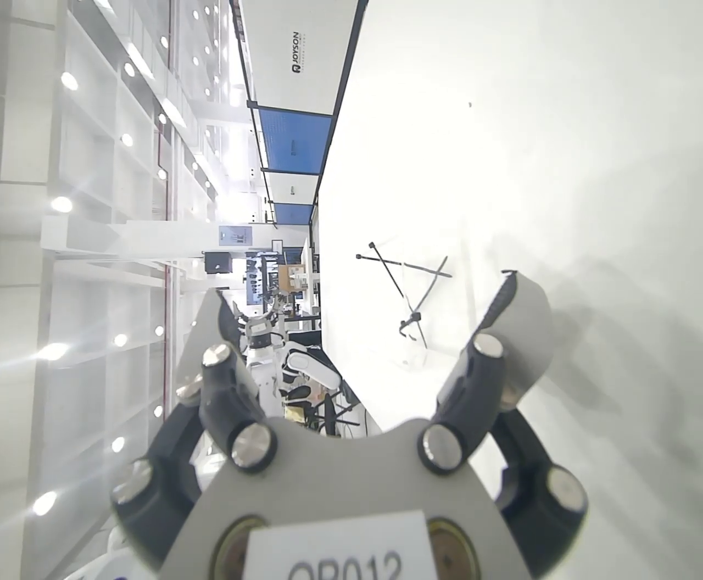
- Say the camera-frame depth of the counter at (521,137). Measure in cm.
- 11.7 centimetres
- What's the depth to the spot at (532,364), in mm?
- 75 millimetres
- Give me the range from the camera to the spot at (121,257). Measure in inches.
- 127.9 inches
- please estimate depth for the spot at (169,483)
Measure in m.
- 0.063 metres
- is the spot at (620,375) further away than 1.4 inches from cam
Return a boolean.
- true
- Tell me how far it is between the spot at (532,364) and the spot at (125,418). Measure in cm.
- 542.0 centimetres
